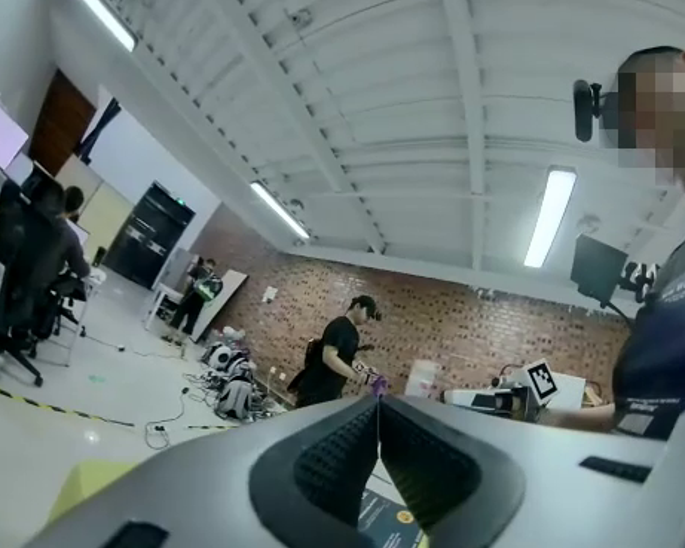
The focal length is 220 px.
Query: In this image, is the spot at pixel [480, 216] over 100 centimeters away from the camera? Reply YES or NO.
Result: YES.
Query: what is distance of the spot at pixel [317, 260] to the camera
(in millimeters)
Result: About 4082 millimeters.
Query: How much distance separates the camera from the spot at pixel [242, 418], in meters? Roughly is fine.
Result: About 1.99 meters.
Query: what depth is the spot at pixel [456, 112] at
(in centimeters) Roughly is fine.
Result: About 134 centimeters.
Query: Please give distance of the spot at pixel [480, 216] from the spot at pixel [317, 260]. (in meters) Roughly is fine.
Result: About 2.84 meters.
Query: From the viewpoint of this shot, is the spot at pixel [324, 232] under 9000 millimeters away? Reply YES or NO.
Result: YES.
